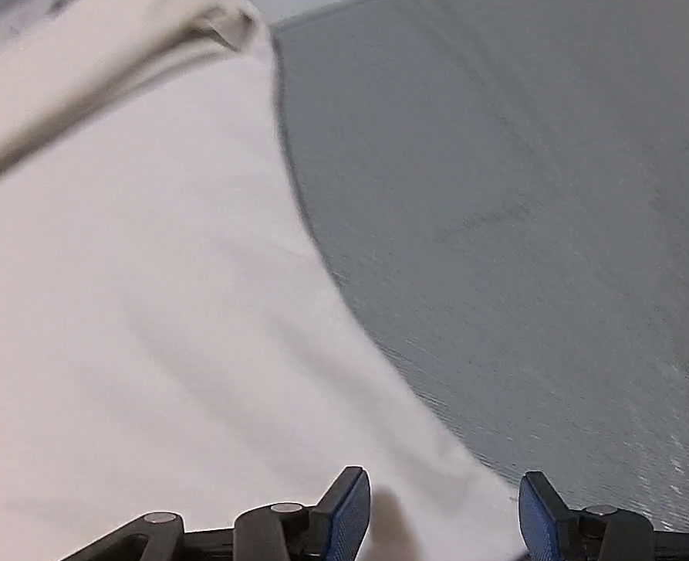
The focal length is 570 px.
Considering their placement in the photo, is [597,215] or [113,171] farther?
[113,171]

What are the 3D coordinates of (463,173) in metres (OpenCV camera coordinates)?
(0.050, -0.047, 0.243)

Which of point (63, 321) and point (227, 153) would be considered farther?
point (227, 153)

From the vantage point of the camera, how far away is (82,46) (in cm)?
40.0

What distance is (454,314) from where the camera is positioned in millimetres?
208

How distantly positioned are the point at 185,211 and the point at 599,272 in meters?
0.182

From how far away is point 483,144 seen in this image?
0.250 metres

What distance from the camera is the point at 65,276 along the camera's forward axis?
260 millimetres

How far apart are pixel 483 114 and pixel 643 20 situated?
13.4 centimetres

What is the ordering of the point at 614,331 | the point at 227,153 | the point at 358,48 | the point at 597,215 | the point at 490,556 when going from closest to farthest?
the point at 490,556 → the point at 614,331 → the point at 597,215 → the point at 227,153 → the point at 358,48

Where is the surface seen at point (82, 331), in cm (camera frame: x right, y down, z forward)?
(-11.9, 1.9, 24.0)

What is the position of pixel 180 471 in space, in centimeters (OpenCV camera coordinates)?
(-6.1, 6.6, 19.4)

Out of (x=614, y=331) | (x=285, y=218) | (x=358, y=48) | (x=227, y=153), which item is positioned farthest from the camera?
(x=358, y=48)

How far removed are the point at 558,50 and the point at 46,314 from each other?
290mm

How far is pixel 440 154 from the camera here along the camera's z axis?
25.2 centimetres

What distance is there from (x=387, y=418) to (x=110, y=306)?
136 millimetres

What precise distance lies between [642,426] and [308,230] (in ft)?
0.496

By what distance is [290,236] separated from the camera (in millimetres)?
239

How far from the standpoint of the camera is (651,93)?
250 millimetres

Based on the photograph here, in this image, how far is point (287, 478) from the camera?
184 mm

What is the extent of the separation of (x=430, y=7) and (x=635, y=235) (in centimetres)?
19.8

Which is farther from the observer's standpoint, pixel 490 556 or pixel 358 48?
pixel 358 48

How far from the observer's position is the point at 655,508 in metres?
0.152
